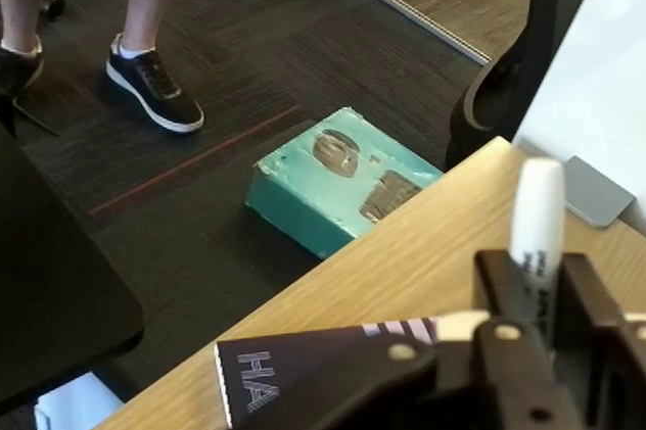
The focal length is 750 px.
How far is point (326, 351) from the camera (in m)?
0.389
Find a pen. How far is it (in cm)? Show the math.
Position in the image: (538, 204)
Endpoints: (509, 248), (562, 252)
Apparent size = sqrt((562 - 509)**2 + (252 - 248)**2) = 53 px
Actual size ~ 1.1 cm
Distance = focal length * actual size / apparent size = 750 * 1.1 / 53 = 15.6 cm
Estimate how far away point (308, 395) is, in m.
0.109
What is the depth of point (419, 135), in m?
1.888
